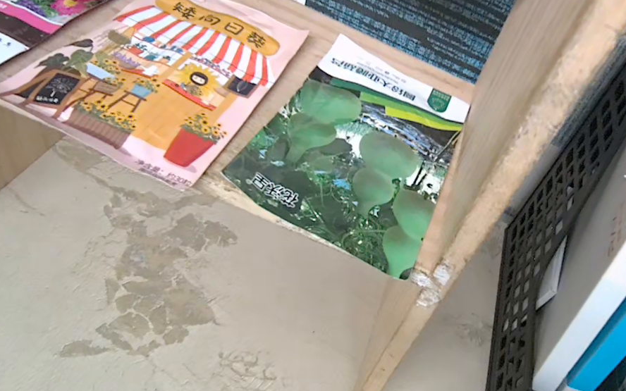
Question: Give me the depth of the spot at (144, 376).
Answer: 423 millimetres

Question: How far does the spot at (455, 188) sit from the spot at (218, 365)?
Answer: 265 millimetres

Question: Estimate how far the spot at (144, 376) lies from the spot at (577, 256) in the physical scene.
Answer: 375 millimetres

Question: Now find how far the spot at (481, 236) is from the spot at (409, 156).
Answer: 102 millimetres

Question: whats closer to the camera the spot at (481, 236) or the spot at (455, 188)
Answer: the spot at (481, 236)

